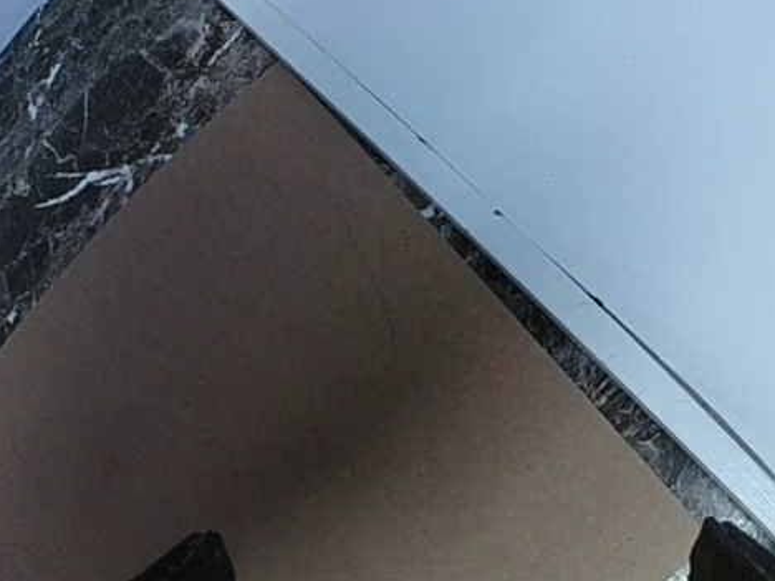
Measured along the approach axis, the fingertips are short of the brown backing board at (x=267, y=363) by 13.7 cm.
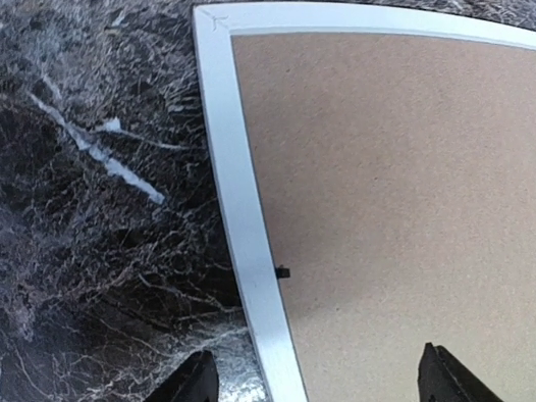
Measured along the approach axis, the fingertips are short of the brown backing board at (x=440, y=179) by 11.2 cm.
